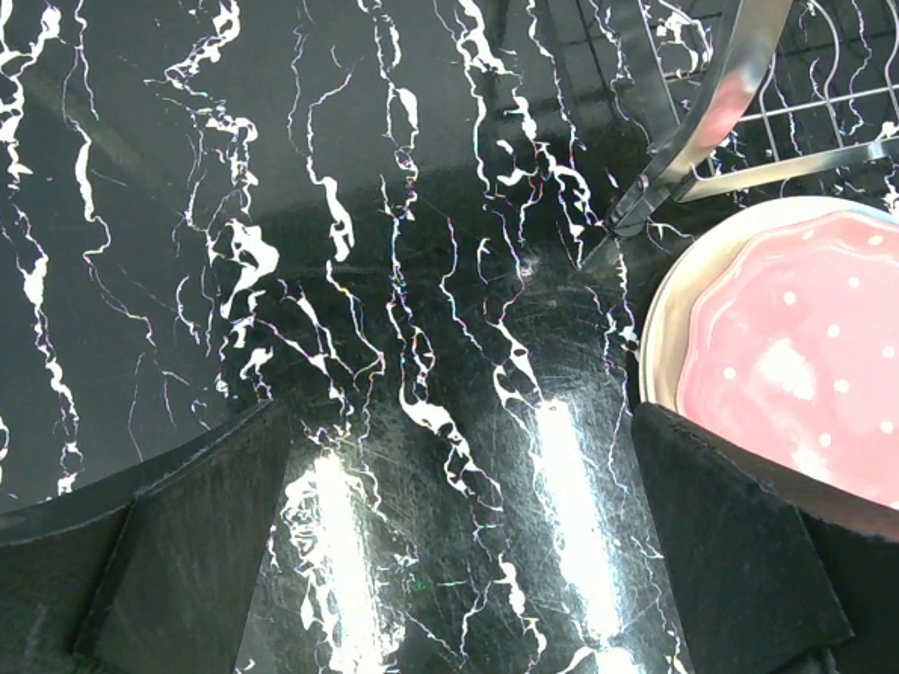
| required lateral move for the pink plate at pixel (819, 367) | Right. |
| required lateral move for the dish rack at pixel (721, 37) | Right. |
| remaining fingertip advance to the pink plate | 5 inches. |
